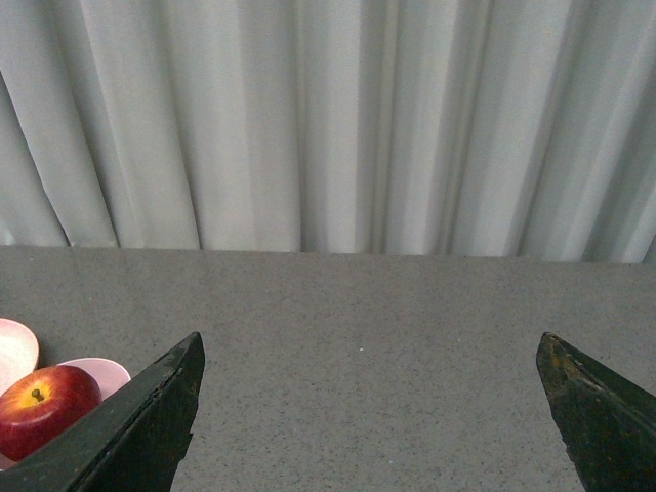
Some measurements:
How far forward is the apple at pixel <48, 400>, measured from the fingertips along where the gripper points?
5.7 inches
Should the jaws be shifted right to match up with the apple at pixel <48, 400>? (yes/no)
no
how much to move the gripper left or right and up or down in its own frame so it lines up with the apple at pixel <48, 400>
left by 9.2 inches, down by 7.8 inches
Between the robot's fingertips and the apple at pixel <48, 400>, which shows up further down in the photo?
the apple at pixel <48, 400>
